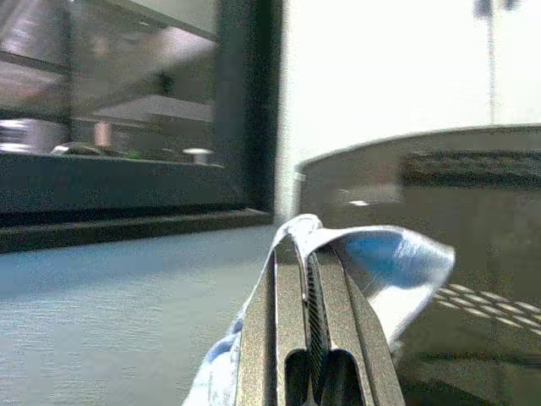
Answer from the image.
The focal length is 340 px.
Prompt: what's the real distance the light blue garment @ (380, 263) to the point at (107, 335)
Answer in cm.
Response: 41.9 cm.

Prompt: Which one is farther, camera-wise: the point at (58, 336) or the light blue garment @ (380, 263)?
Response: The point at (58, 336).

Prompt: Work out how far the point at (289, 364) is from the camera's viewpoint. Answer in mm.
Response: 72 mm.

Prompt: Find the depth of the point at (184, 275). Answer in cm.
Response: 50.7 cm.

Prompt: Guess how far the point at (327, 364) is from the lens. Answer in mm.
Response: 72 mm.

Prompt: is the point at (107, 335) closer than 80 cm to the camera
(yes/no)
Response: Yes.

